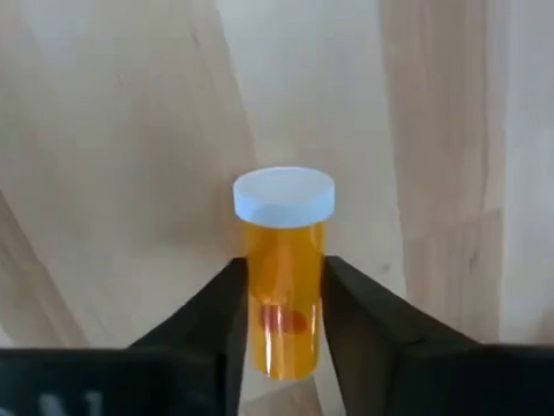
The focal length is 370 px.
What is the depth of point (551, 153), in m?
0.135
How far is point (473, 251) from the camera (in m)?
0.144
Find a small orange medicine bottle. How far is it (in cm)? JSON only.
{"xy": [283, 289], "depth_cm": 9.8}
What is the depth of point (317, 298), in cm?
10.4
